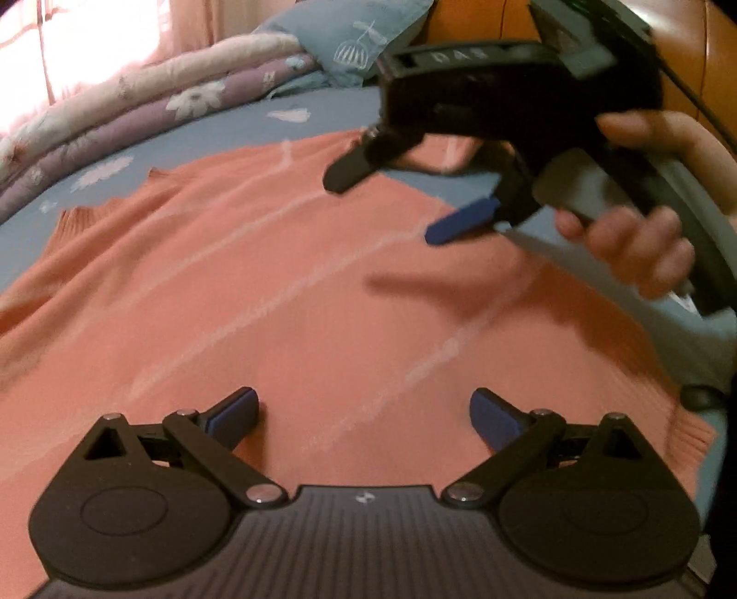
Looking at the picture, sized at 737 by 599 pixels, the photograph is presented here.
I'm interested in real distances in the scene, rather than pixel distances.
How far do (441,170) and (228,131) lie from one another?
0.484m

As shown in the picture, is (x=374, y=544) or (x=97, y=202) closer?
(x=374, y=544)

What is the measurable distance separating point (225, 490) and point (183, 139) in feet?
2.470

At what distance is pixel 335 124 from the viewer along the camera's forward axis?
557 mm

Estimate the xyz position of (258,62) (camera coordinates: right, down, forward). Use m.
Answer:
(-0.295, -0.690, 0.749)

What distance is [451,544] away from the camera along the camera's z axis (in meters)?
0.047

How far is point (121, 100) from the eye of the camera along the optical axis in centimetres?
56.2

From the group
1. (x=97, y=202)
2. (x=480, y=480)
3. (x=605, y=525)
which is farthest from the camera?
(x=97, y=202)

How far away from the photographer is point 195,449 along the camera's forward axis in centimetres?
7.4

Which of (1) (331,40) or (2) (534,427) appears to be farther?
(1) (331,40)

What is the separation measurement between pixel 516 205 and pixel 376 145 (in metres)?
0.124

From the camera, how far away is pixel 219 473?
0.066 meters

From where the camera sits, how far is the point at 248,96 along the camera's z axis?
0.762 metres

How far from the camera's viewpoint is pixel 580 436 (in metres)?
0.078

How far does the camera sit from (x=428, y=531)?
51 millimetres

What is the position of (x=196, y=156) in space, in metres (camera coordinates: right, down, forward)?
(-0.284, -0.260, 0.493)

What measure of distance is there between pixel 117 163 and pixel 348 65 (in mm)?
639

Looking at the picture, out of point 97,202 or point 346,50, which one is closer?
point 97,202

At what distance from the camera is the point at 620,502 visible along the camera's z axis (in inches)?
1.80

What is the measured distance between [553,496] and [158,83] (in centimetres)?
98.4

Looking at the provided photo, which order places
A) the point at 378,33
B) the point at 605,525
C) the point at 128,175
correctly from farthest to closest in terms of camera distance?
the point at 378,33 → the point at 128,175 → the point at 605,525

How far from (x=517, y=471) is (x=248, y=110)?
91.7 centimetres

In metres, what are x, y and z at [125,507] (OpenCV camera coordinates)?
(-0.047, 0.039, 0.047)
